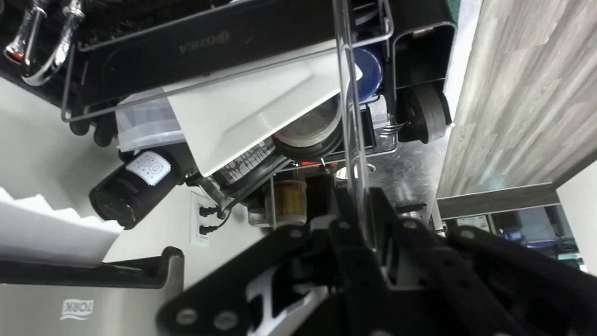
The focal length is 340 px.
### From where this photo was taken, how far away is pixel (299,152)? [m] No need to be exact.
Around 0.44 m

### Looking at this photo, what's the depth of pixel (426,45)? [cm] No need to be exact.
Around 42 cm

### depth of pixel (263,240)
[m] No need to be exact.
Around 0.12 m

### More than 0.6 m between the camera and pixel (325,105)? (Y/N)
N

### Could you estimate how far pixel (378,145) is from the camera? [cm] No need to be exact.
Around 62 cm

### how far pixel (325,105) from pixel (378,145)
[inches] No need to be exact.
Around 9 in

